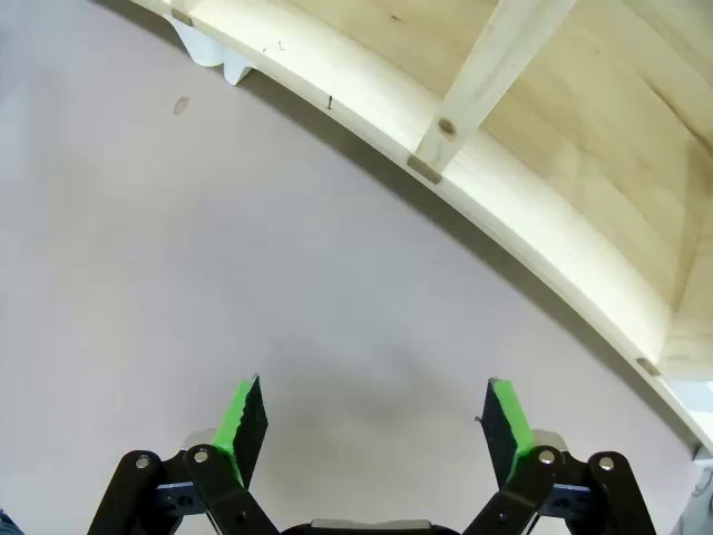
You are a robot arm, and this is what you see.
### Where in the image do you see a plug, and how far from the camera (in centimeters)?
This photo doesn't show any plug.

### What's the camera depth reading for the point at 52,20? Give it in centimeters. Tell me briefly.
The point at 52,20 lies at roughly 26.4 cm from the camera.

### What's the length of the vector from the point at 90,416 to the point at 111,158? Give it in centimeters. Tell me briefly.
The estimated distance from the point at 111,158 to the point at 90,416 is 18.5 cm.

